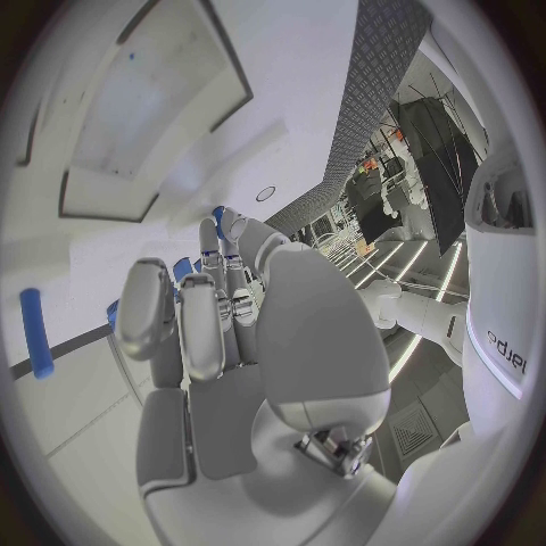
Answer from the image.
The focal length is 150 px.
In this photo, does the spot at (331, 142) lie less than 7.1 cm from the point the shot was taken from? Nope
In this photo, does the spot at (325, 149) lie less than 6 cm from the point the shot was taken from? Nope
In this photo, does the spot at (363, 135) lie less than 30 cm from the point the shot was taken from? Yep
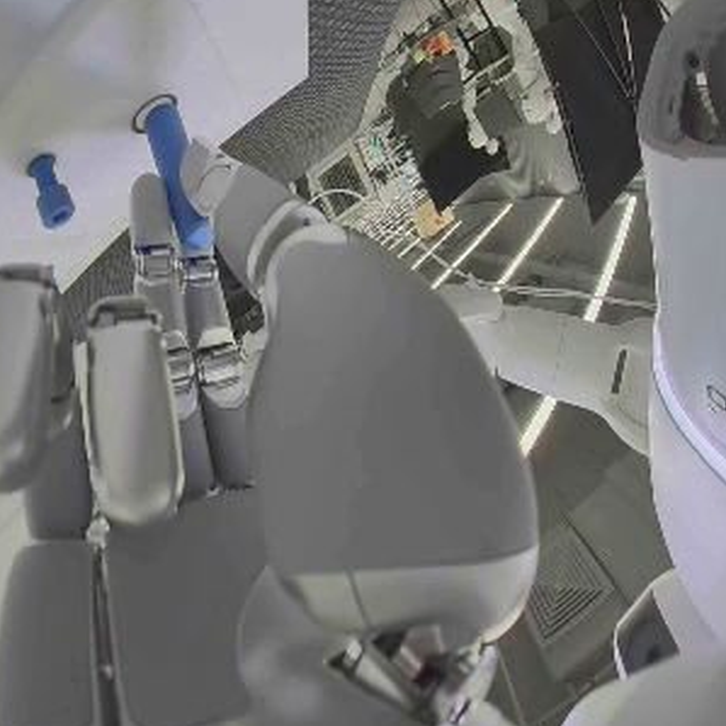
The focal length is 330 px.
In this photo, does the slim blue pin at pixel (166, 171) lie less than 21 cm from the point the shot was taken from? Yep
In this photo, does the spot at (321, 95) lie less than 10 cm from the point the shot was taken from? Nope
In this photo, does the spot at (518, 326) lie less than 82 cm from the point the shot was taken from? Yep
